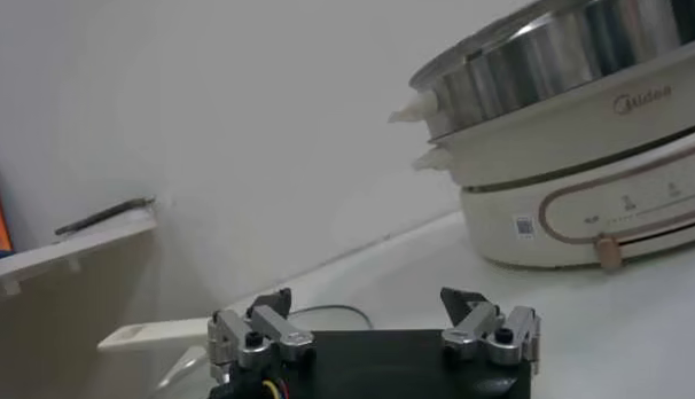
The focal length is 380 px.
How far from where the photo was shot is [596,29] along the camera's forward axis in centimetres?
27.3

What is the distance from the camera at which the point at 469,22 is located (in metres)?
0.706

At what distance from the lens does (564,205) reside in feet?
1.003

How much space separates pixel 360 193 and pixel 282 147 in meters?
0.179

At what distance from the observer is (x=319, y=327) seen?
45.5cm

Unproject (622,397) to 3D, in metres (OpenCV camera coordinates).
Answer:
(0.149, 0.107, 0.200)

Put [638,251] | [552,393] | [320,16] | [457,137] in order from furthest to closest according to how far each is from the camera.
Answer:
[320,16], [457,137], [638,251], [552,393]

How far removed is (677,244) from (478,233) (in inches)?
6.50

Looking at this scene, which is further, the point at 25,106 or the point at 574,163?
the point at 25,106

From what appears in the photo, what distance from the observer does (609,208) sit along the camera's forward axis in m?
0.287

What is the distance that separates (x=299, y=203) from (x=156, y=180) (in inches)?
11.78

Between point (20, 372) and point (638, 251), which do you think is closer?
point (638, 251)

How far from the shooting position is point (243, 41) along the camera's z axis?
0.729 meters

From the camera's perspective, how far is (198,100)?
0.746m

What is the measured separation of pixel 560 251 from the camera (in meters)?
0.320

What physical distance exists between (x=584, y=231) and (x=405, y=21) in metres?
0.552

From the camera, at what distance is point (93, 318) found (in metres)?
0.808

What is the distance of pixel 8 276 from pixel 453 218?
2.180 ft

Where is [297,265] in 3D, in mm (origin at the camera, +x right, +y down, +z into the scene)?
(-103, 135, 772)

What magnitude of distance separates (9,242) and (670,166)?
3.623 ft

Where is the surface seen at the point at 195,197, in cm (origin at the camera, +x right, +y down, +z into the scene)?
(-31.1, -0.3, 76.8)

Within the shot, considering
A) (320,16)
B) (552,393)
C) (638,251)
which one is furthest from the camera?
(320,16)

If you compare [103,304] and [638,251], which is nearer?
[638,251]
